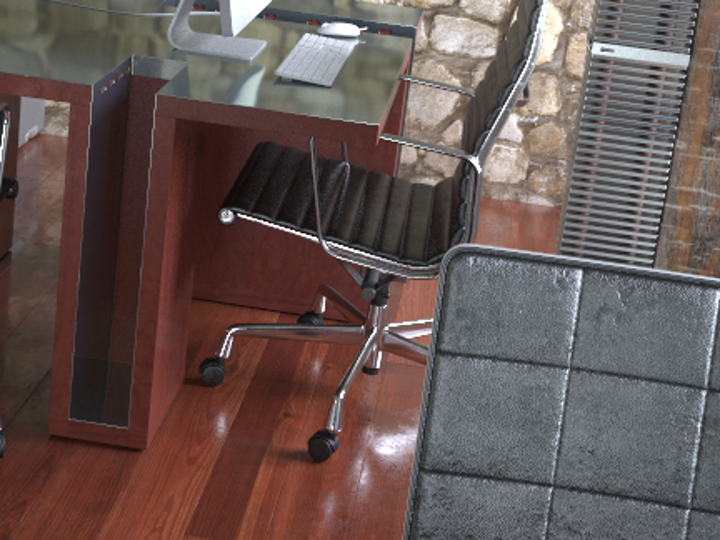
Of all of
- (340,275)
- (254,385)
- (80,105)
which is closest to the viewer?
(80,105)

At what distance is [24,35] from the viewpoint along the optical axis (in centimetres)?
305

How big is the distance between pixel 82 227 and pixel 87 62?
0.34 meters

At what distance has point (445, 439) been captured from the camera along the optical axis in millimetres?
1545

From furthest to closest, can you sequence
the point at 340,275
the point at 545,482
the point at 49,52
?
the point at 340,275 > the point at 49,52 > the point at 545,482

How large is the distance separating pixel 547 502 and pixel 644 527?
0.10 metres

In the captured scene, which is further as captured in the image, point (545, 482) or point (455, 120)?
point (455, 120)

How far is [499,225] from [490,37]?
24.4 inches

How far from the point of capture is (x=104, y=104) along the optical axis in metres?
2.84

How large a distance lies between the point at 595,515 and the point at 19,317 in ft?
7.33

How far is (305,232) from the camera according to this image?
9.69 feet

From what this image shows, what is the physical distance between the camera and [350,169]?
3.40 m

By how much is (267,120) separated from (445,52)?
2142 millimetres

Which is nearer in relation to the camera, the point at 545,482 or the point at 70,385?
the point at 545,482

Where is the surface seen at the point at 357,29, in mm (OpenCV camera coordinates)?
(-6, -567, 3442)

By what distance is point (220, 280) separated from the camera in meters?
3.73

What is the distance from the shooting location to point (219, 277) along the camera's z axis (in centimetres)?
373

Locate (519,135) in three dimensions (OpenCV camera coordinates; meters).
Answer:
(0.52, -0.44, 4.82)

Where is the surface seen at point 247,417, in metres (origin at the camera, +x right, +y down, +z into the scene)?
(-0.24, 0.31, 3.17)

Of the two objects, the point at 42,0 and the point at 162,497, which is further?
the point at 42,0

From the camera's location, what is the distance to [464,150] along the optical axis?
3001mm

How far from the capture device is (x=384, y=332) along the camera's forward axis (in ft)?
10.7

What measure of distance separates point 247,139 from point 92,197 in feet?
2.61
